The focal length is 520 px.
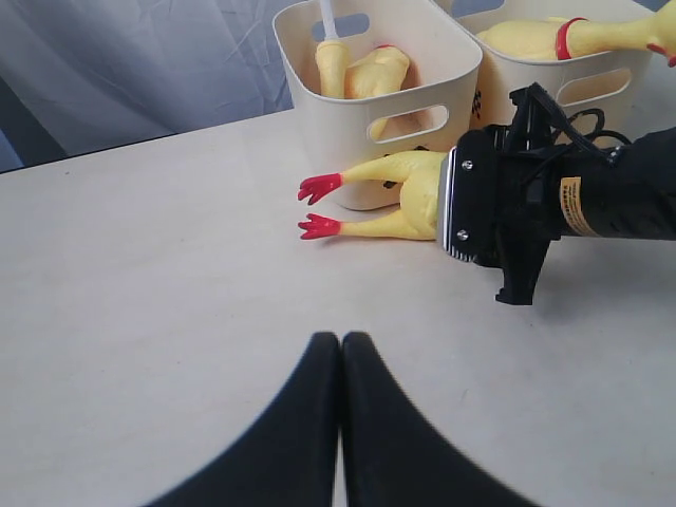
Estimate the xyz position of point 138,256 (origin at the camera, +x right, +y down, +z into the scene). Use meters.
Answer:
(-0.207, 0.027, 0.545)

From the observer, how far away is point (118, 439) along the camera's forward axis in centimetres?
40.1

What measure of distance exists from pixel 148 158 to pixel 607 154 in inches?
21.70

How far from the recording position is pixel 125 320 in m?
0.485

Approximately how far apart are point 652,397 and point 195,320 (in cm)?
37.3

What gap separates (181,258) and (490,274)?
307 millimetres

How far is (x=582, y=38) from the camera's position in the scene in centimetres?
48.7

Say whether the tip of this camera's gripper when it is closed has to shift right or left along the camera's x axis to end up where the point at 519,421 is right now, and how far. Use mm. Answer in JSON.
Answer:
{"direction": "right", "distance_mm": 131}

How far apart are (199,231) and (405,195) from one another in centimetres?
22.8

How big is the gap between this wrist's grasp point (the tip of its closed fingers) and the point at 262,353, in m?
0.339

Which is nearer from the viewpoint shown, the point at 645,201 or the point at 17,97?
the point at 645,201

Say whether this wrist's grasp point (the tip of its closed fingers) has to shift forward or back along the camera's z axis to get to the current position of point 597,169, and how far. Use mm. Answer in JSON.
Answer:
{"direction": "forward", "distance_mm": 170}

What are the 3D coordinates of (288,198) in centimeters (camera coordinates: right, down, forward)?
(-5.4, -3.6, 58.8)

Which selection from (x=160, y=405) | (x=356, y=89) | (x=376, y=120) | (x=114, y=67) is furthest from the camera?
(x=114, y=67)

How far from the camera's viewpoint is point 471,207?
327 millimetres

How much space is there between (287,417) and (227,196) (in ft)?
1.766

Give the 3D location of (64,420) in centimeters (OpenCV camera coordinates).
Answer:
(-21.6, 15.2, 41.8)

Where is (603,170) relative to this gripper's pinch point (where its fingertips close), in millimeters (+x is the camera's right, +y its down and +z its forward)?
(144, -64, 166)

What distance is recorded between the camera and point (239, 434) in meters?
0.394

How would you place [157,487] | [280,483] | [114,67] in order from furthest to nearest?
[114,67], [157,487], [280,483]

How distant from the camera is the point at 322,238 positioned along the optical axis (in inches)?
21.13

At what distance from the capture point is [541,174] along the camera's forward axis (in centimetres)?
31.6

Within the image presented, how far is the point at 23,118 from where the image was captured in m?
0.931

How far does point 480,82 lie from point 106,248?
1.402 feet

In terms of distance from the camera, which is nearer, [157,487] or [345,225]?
[157,487]

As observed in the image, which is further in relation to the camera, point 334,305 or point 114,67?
point 114,67

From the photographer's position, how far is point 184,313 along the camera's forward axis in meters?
0.484
